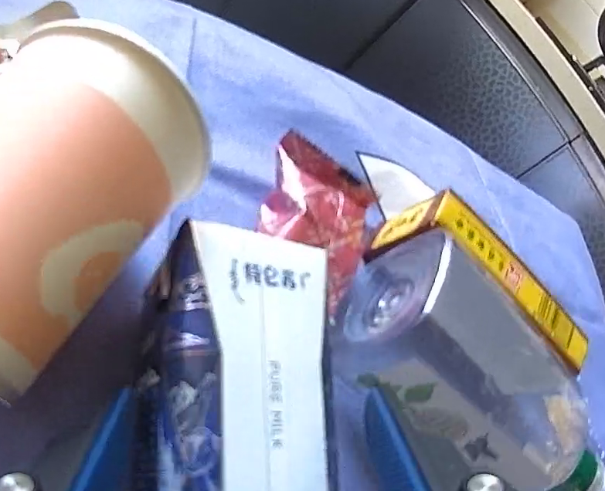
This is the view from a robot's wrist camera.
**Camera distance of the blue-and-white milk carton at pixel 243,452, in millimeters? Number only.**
106

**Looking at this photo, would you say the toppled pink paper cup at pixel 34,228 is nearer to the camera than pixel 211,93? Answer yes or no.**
Yes

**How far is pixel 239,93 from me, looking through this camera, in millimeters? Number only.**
229

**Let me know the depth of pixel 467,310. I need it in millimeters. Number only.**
175

